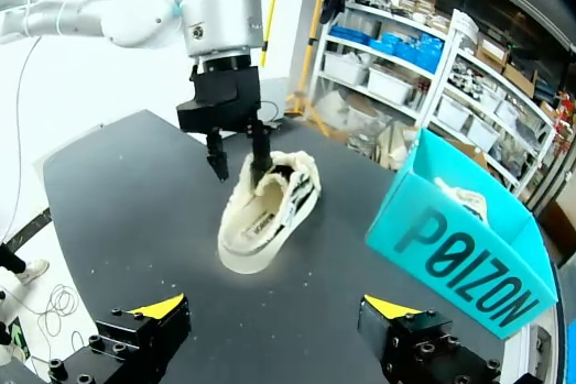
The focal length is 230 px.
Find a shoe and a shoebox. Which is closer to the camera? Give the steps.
Shoe: pixel (259, 206), depth ≈ 33.0 cm
Shoebox: pixel (463, 256), depth ≈ 26.2 cm
Compare the depths: 26.2 < 33.0
Closer to the camera: shoebox
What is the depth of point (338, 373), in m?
0.229
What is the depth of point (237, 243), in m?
0.296
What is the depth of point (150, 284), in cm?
27.1
